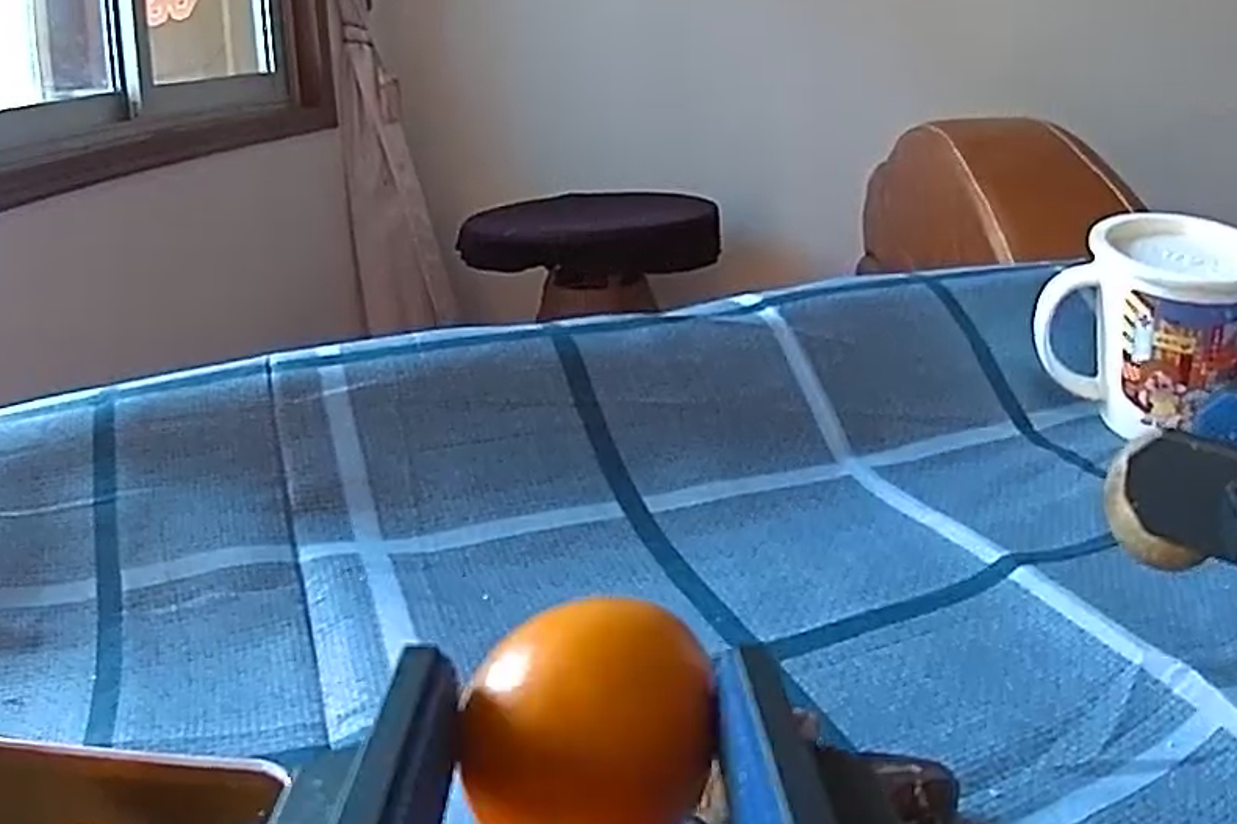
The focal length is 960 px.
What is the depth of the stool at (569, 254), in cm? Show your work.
Real span ≈ 57.4 cm
Opposite edges: (464, 262), (720, 245)
Span in the image = sqrt((720 - 464)^2 + (262 - 245)^2) = 257 px
Depth = focal length * real span / span in the image = 960 * 57.4 / 257 = 214.4 cm
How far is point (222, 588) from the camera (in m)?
0.33
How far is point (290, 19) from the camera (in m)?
2.12
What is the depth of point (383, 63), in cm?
250.8
